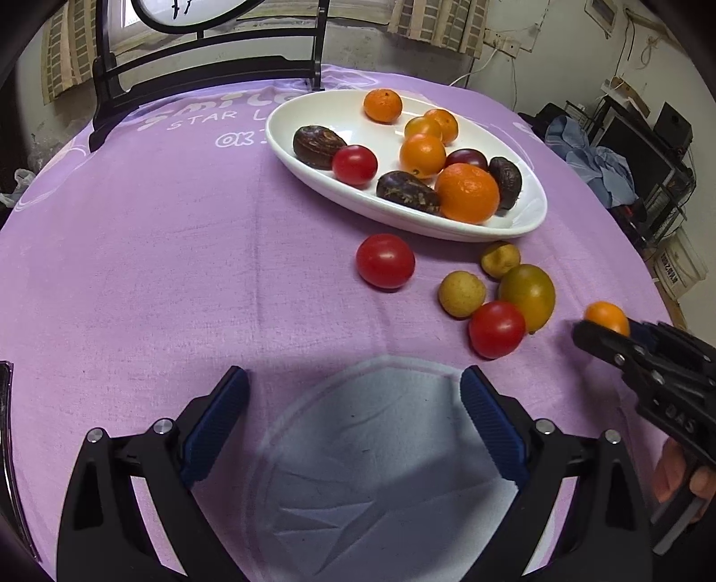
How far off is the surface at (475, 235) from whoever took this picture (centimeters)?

About 14.3 centimeters from the camera.

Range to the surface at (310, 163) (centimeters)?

18.6 centimeters or so.

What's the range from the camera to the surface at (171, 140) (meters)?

Around 0.210 meters.

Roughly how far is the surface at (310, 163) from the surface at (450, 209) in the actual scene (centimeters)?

Straight line: 10.6 centimeters.

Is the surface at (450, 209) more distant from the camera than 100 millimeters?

yes

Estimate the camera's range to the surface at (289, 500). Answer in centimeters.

It's roughly 8.7 centimeters from the lens.

